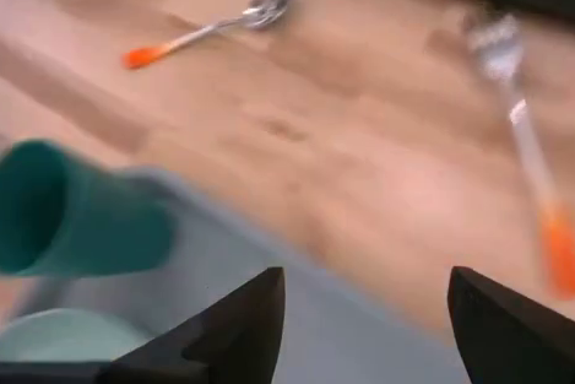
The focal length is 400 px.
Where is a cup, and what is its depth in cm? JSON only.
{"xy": [69, 222], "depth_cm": 21.1}
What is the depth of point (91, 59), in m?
0.39
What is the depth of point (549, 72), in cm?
26.4
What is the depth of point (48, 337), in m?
0.31
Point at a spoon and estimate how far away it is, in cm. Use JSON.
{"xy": [134, 59], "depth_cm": 36.9}
